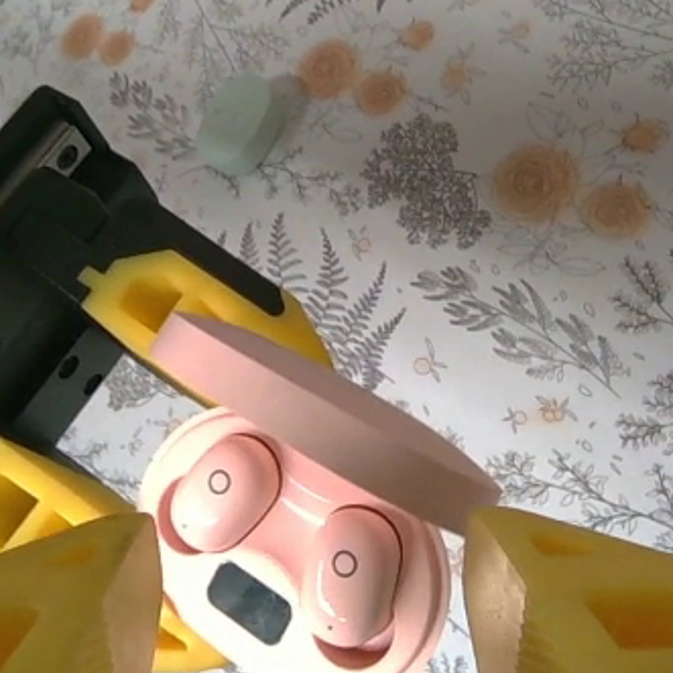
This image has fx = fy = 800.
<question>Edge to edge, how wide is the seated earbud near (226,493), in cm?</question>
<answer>1.5 cm</answer>
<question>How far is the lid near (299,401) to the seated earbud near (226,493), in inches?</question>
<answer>1.4 in</answer>
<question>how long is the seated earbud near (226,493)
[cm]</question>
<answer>2.2 cm</answer>
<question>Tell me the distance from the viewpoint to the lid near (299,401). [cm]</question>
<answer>10.8 cm</answer>
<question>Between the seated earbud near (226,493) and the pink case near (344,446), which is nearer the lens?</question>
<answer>the pink case</answer>
